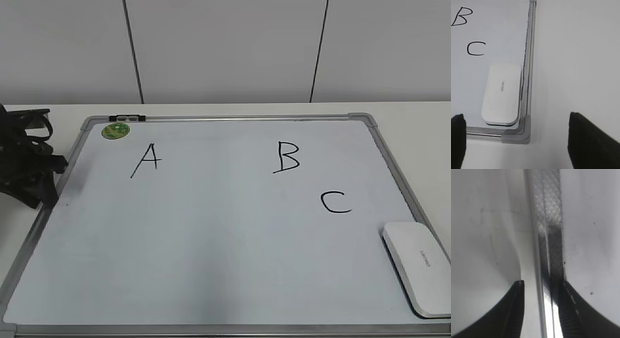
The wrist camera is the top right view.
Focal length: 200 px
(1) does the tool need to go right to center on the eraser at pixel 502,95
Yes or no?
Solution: no
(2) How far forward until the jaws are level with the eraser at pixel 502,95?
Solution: 222 mm
